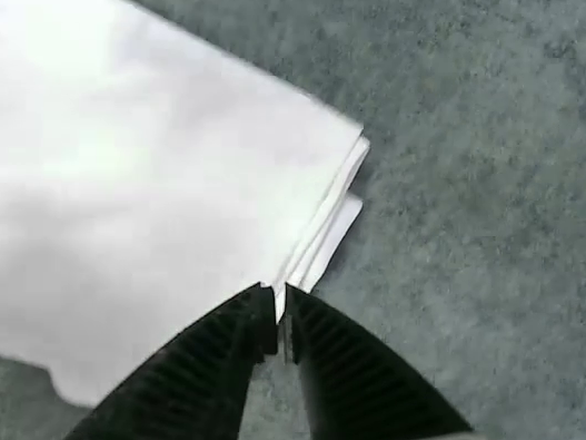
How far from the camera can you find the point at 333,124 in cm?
22.1

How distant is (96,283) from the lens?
0.226 meters

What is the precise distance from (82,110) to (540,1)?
0.200m

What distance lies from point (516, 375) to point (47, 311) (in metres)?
0.222

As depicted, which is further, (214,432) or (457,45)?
(457,45)

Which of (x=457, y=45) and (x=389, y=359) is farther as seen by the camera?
(x=457, y=45)

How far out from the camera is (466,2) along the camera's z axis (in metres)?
0.215

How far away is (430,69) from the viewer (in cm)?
22.0

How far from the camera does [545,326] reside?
0.241 meters

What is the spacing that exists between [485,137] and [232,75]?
11.5cm

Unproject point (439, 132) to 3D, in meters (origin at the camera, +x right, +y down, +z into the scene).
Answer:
(0.065, -0.039, 0.224)

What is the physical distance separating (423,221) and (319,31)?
9.5 cm

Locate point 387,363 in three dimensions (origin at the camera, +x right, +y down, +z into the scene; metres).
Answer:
(0.019, 0.029, 0.101)

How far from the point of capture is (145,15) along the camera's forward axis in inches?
8.34

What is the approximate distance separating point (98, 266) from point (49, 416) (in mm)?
80

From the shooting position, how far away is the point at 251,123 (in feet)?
0.721

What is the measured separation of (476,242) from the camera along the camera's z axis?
233 mm

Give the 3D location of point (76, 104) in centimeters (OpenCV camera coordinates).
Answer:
(-9.1, -4.9, 21.7)

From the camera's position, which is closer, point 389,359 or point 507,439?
point 389,359

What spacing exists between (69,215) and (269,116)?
0.096 metres

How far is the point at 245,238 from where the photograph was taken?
0.226m
